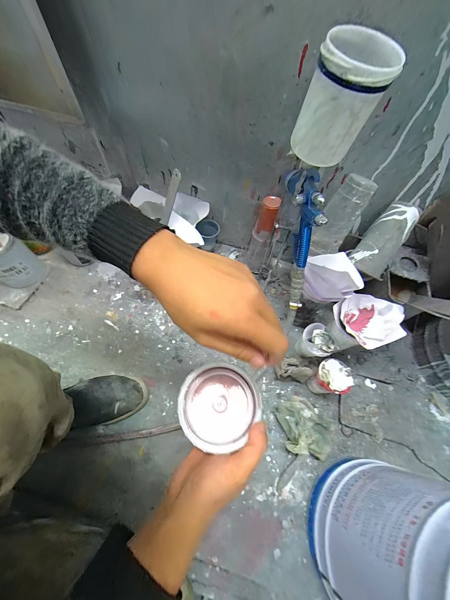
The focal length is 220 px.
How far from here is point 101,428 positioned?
49.3 cm

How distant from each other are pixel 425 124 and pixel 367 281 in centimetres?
31.3

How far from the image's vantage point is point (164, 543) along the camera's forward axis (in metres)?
0.20

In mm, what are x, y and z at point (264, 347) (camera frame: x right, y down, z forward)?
(34, 42, 193)

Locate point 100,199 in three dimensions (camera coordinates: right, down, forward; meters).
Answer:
(-0.104, -0.085, 0.185)

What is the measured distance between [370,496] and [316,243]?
1.587 feet

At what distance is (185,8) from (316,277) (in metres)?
0.56

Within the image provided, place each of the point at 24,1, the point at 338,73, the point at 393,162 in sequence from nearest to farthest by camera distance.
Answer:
1. the point at 338,73
2. the point at 24,1
3. the point at 393,162

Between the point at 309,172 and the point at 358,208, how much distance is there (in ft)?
0.56

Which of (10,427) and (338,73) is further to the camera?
(338,73)

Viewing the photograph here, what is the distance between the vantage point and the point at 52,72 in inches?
14.92

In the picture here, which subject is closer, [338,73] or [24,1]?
[338,73]

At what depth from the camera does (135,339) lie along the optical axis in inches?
23.24

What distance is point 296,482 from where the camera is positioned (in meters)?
0.47

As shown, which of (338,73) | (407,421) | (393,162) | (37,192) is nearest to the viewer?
(37,192)

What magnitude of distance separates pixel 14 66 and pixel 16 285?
1.578ft

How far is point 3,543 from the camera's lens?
0.867ft

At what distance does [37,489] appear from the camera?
1.411 feet

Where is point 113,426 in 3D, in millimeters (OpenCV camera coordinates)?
(-252, 286, 497)

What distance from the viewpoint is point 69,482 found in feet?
1.46

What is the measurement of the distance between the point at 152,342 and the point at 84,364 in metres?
0.17

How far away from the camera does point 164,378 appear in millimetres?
551

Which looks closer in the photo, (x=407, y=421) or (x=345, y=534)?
(x=345, y=534)
